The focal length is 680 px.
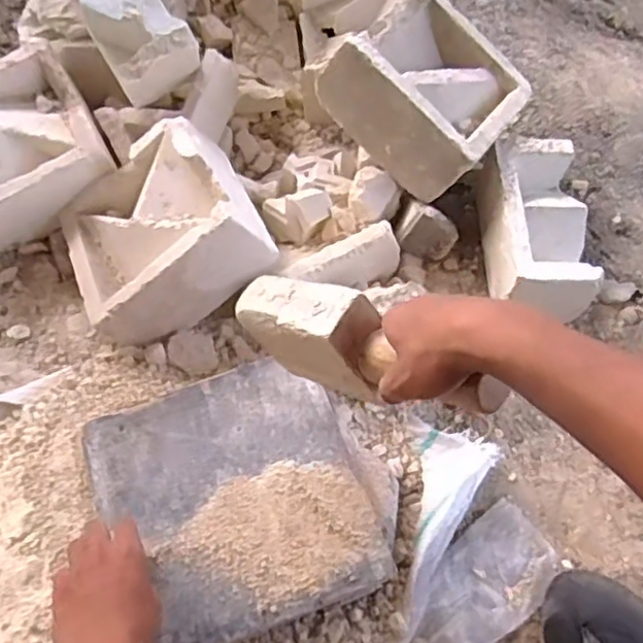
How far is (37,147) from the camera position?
2.734 feet

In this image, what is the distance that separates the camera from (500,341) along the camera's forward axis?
15.17 inches

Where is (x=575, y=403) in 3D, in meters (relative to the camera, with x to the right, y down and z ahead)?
(0.129, 0.042, 0.347)

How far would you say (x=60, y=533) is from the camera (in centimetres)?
63.2

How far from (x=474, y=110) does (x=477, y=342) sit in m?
0.515

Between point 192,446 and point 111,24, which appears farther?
point 111,24

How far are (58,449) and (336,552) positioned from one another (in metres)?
0.297

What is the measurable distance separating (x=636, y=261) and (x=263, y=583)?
1.936ft

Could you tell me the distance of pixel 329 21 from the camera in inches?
40.22

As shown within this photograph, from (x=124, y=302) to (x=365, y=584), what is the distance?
14.99 inches

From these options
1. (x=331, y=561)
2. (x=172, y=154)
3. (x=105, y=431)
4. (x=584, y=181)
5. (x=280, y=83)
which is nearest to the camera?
(x=331, y=561)

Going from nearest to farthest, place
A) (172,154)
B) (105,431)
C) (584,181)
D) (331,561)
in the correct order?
(331,561), (105,431), (172,154), (584,181)

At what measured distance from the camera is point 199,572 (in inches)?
24.23

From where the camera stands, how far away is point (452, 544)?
27.04 inches

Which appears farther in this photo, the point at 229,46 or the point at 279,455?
the point at 229,46

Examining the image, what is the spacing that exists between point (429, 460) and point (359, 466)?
94 mm

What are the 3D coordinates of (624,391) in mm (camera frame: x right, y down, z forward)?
(146, 33, 327)

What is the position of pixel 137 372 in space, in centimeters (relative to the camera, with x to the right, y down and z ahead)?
(-20.3, 5.6, 75.0)

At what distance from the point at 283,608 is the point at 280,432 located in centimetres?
16.3

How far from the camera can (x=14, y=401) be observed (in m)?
0.743

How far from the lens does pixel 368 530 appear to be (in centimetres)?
62.5

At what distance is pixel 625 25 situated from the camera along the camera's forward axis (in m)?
1.234

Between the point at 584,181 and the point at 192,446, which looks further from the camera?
the point at 584,181
